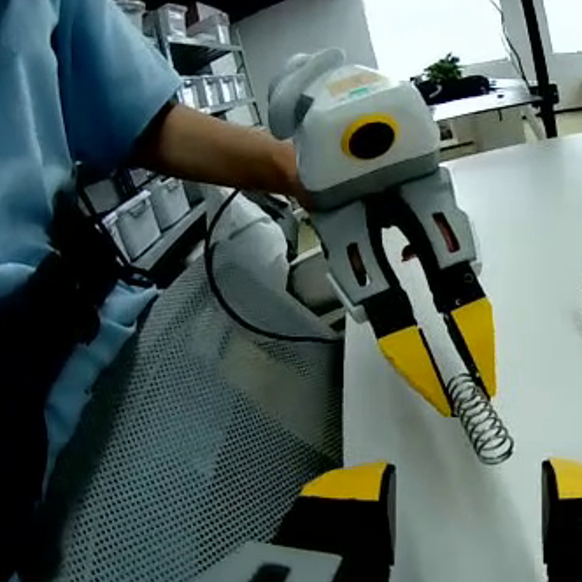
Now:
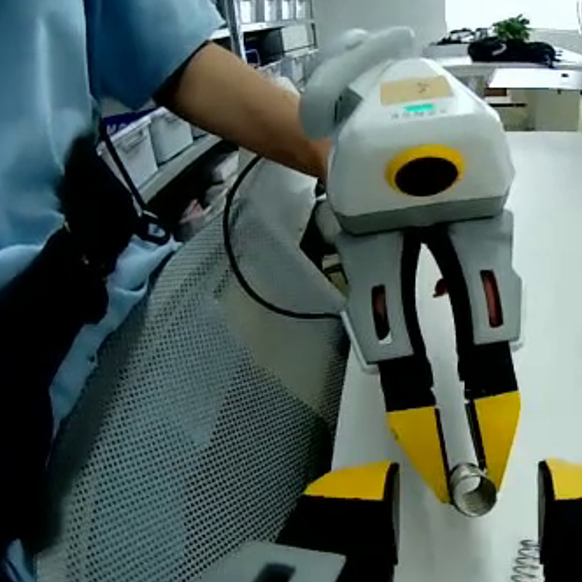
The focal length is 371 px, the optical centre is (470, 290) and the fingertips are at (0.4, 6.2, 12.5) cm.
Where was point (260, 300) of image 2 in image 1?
[247, 326]
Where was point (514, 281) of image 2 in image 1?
[461, 216]
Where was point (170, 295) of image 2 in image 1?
[160, 332]
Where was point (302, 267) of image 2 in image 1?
[285, 303]
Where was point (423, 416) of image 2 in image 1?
[409, 336]
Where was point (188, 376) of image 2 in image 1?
[186, 413]
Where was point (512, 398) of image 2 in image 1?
[482, 306]
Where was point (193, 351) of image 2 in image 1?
[189, 388]
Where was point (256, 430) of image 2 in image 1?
[260, 468]
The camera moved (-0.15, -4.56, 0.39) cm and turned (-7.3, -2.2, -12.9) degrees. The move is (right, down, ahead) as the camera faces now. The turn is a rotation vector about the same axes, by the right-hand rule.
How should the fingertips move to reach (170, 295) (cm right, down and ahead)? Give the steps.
Same point in image 1: (160, 332)
Lens distortion: too large to triangulate
Estimated depth ≈ 19.6 cm
Right of the camera ≈ -20.9 cm
Down from the camera ≈ 0.3 cm
Offset = (right, down, depth) - fingertips = (-20.9, 0.3, 19.6) - (0.4, 6.2, 12.5) = (-21.3, -5.9, 7.1) cm
Between the fingers? no
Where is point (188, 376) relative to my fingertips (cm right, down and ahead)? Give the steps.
Same point in image 1: (186, 413)
Lens distortion: too large to triangulate
Estimated depth ≈ 19.2 cm
Right of the camera ≈ -19.1 cm
Down from the camera ≈ 5.8 cm
Offset = (right, down, depth) - fingertips = (-19.1, 5.8, 19.2) - (0.4, 6.2, 12.5) = (-19.5, -0.4, 6.7) cm
Between the fingers? no
